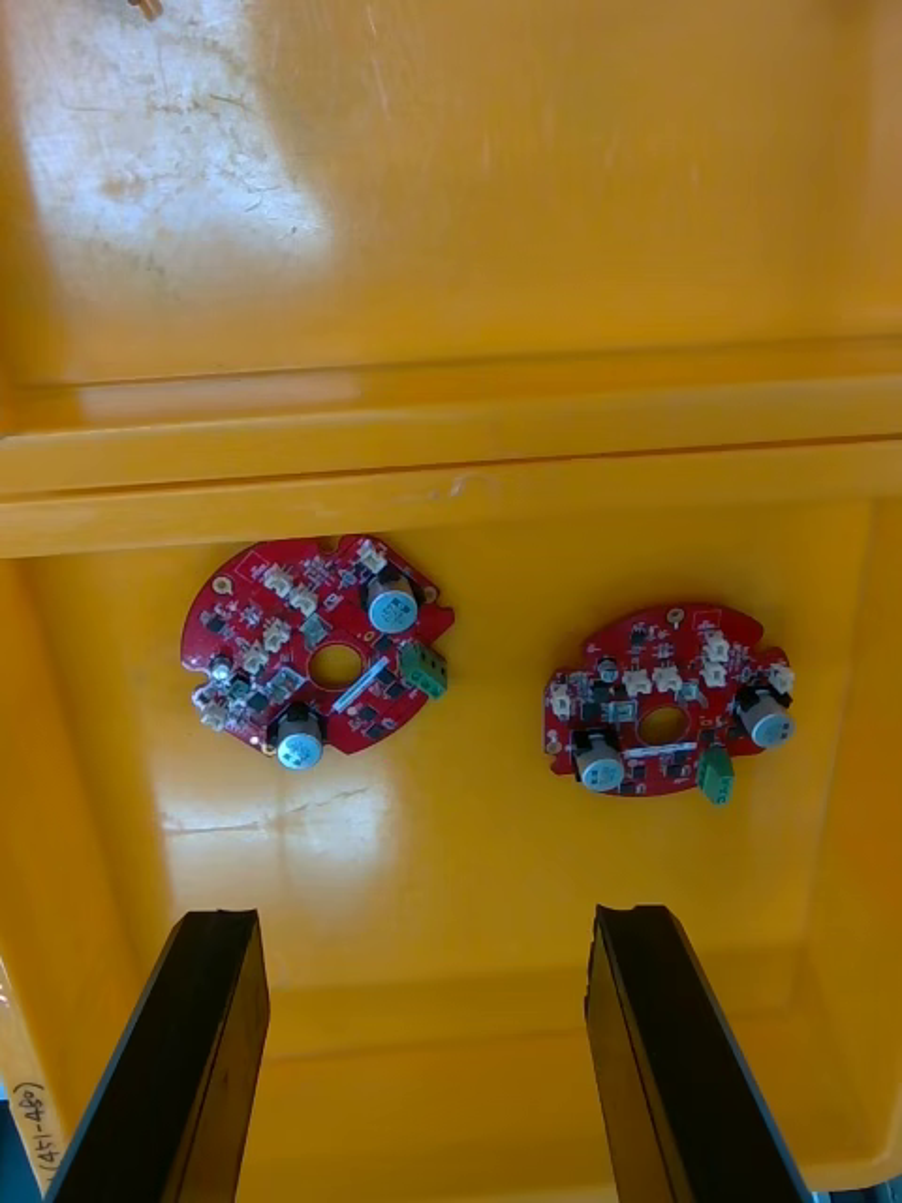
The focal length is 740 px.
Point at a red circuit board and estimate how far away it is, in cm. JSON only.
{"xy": [235, 611], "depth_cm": 24.9}
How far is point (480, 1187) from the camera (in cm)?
29.8
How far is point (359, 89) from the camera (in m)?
0.209
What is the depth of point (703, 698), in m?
0.273
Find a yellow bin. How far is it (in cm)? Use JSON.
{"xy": [564, 324], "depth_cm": 23.5}
